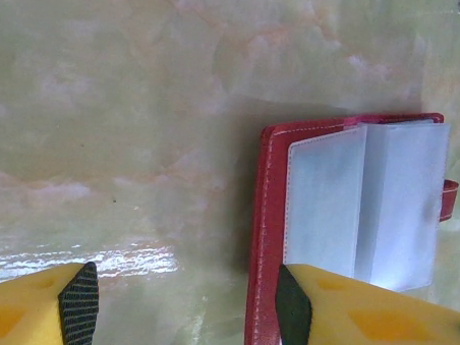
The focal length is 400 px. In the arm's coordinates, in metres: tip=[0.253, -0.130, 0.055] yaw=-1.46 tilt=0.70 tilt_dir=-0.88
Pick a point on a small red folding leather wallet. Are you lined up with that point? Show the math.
Small red folding leather wallet: at (261, 327)
Going straight down, the gripper lands at: (108, 205)
Gap right in the picture: about 0.058 m
Gap up in the picture: about -0.057 m
Picture right, in the arm's axes = (cos(yaw), sin(yaw)) = (cos(-1.46), sin(-1.46)) = (0.111, -0.994)
Picture up, in the arm's axes = (-sin(yaw), cos(yaw)) = (0.994, 0.111)
Move = gap right * picture right + gap up * picture up = 0.058 * (0.111, -0.994) + (-0.057) * (0.994, 0.111) = (-0.050, -0.064) m
Goal = tip + move = (0.253, -0.130) + (-0.050, -0.064) = (0.203, -0.194) m
Distance to move = sqrt((-0.050)^2 + (-0.064)^2) = 0.081 m
Lined up (within 0.02 m)? 0.081 >= 0.02, so no
